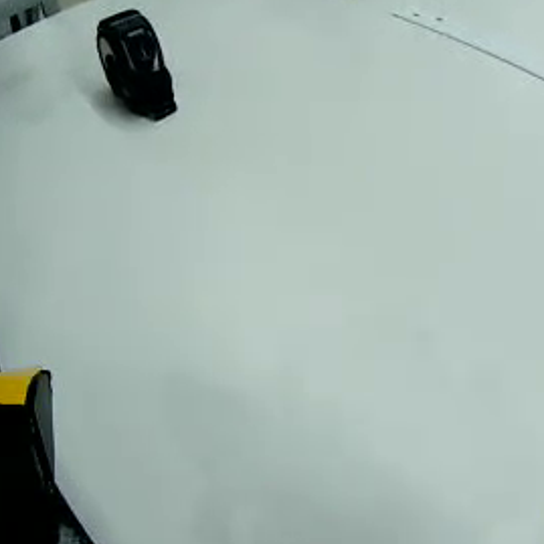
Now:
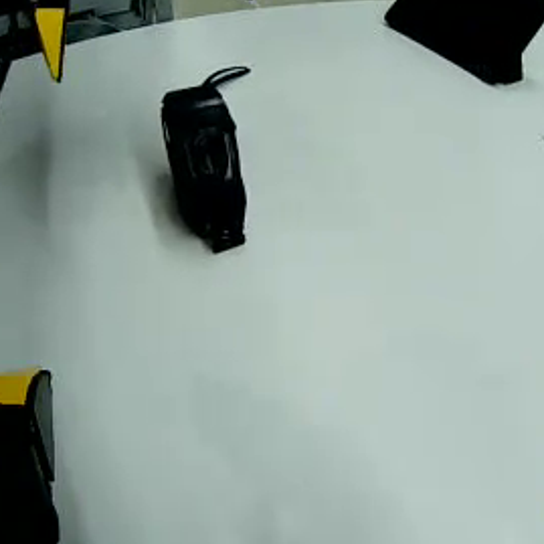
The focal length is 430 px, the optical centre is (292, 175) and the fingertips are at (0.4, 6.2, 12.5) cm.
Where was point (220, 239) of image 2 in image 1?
[159, 110]
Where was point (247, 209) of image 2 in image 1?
[173, 95]
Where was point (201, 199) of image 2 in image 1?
[139, 87]
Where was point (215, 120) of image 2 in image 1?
[140, 24]
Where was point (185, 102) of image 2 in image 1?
[115, 20]
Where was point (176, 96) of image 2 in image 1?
[108, 19]
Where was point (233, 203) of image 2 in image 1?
[163, 86]
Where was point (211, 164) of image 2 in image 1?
[144, 52]
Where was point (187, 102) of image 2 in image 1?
[116, 19]
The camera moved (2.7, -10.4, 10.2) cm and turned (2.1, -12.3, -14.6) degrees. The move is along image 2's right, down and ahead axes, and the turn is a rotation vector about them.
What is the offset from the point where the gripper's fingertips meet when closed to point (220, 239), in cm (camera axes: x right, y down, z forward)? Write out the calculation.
Same point in image 1: (159, 110)
Lens distortion: small
With the camera's turn undone = (159, 110) rotated by (-2.1, 12.3, 14.6) degrees = (272, 109)
Shift in y = 109 - 239 = -130 px
Pixels from centre = 109 - 175 = -66 px
Depth = (focal length · move down - pixels from centre · move ahead) / shift = (430 · (-10.4) - (-66) · 10.2) / (-130) = (-4472 - (-673.2)) / (-130) = -3798.8 / (-130) = 29.2 cm
Right of the camera = (x - centre x) · depth / focal length = (220 - 292) · 29.2 / 430 = -4.9 cm
Down from the camera = (y - centre y) · depth / focal length = (239 - 175) · 29.2 / 430 = 4.3 cm
From the fingertips = (right, down, depth) - fingertips = (-4.9, 4.3, 29.2) - (0.4, 6.2, 12.5) = (-5.3, -1.9, 16.7) cm
Would closing now pinch that exact spot? no
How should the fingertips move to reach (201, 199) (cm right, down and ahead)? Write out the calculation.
Same point in image 1: (139, 87)
Lens distortion: too large to triangulate
Estimated depth ≈ 27.9 cm
Right of the camera = (x - centre x) · depth / focal length = (201 - 292) · 27.9 / 430 = -5.9 cm
Down from the camera = (y - centre y) · depth / focal length = (199 - 175) · 27.9 / 430 = 1.6 cm
From the fingertips = (right, down, depth) - fingertips = (-5.9, 1.6, 27.9) - (0.4, 6.2, 12.5) = (-6.3, -4.6, 15.4) cm
Would closing now pinch that exact spot? no
